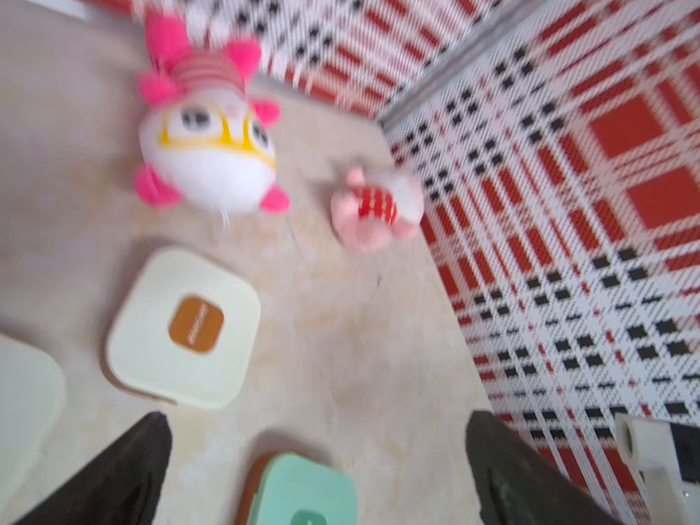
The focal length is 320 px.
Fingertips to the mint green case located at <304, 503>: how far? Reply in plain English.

The straight-line distance between the gripper tips and the mint green case located at <304, 503> is 22.6 cm.

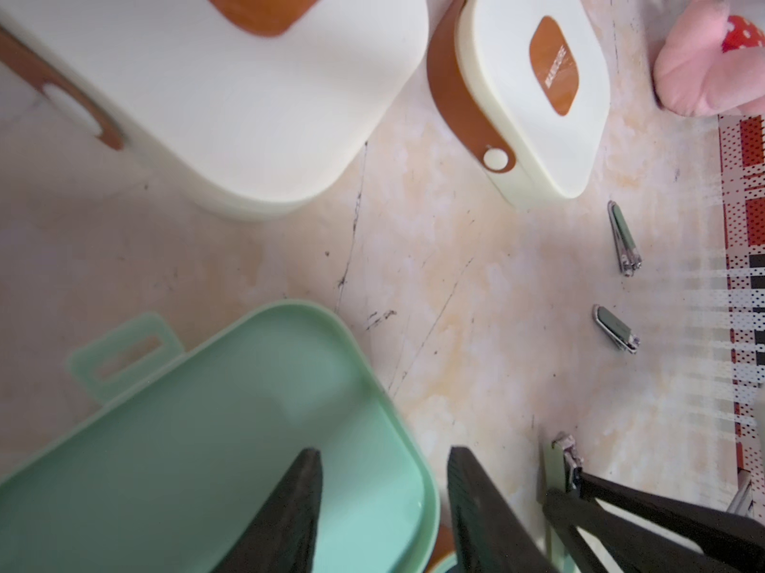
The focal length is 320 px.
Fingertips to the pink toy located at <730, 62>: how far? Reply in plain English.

The straight-line distance between the gripper tips and the pink toy located at <730, 62> is 39.9 cm.

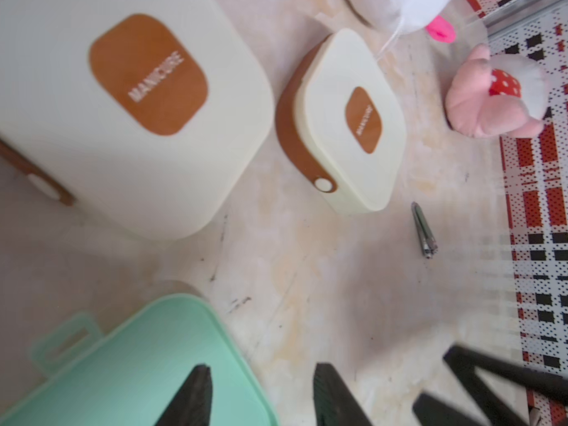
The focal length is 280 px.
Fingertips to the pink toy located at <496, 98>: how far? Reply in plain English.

The straight-line distance between the gripper tips and the pink toy located at <496, 98> is 39.7 cm.

